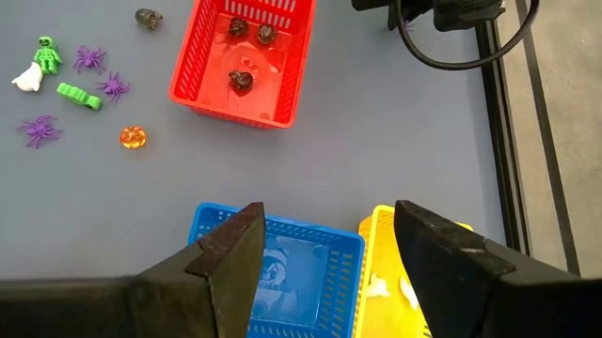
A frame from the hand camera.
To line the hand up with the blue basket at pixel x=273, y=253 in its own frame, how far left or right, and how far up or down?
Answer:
left 1.5 inches, down 5.4 inches
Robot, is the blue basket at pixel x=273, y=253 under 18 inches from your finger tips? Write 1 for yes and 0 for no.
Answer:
1
